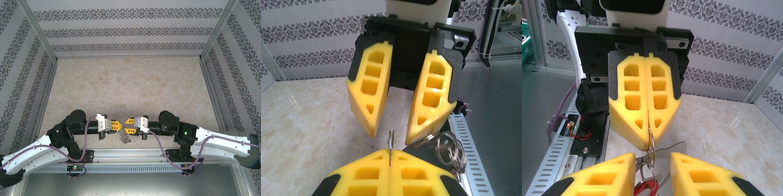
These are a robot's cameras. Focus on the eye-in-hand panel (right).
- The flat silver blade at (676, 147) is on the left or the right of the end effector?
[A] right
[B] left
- [A] right
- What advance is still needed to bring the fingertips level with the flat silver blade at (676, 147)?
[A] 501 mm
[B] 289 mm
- [B] 289 mm
